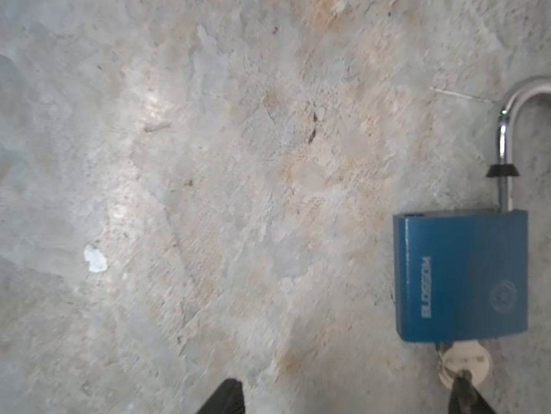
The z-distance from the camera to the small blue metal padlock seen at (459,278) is 10.1 cm.
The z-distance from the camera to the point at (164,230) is 12.6 cm.
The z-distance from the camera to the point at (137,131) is 12.4 cm.
